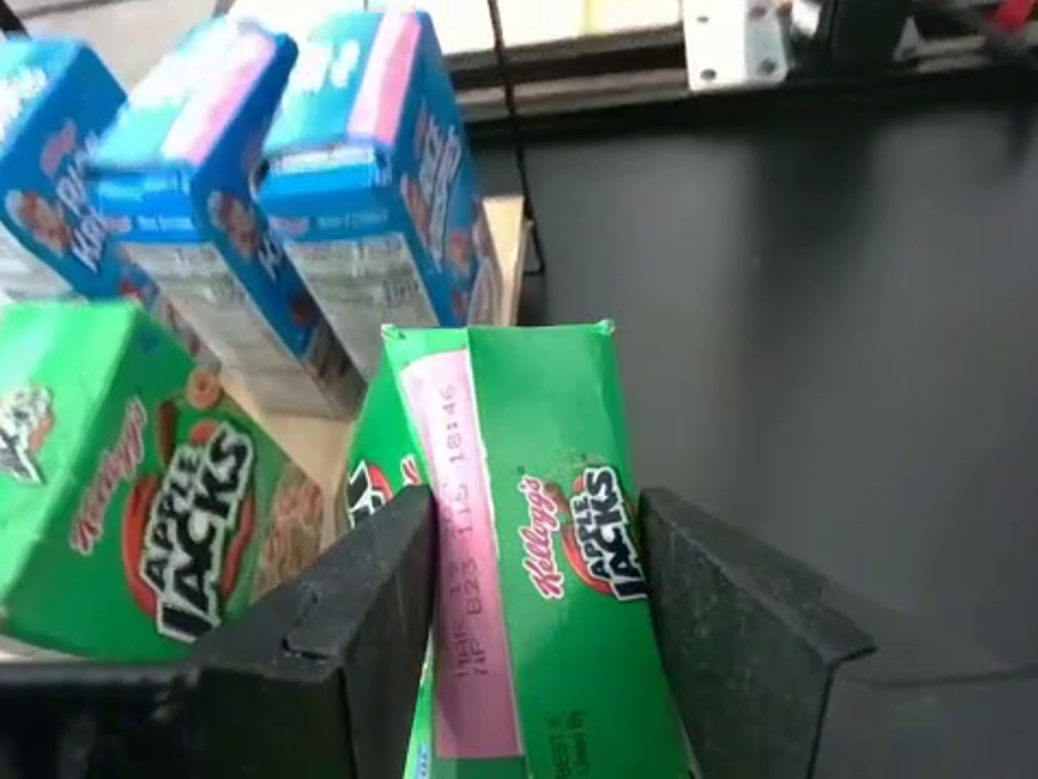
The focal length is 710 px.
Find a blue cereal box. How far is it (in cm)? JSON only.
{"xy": [175, 157], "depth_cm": 18.5}
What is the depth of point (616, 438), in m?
0.104
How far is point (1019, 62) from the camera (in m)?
0.346
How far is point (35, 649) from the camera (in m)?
0.138
